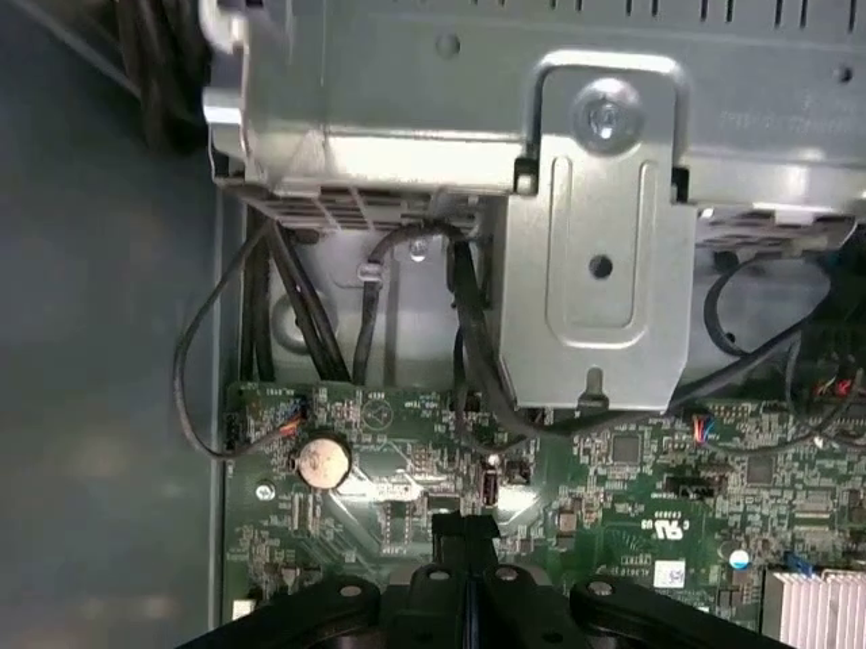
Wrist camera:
What's the grasp width for the metal bracket @ (597, 256) in inches?
I'd put it at 1.9 inches.
Next: overall length of the metal bracket @ (597, 256). Measure in inches.
Around 3.3 inches long.
Camera distance of the metal bracket @ (597, 256) in inches?
About 5.3 inches.
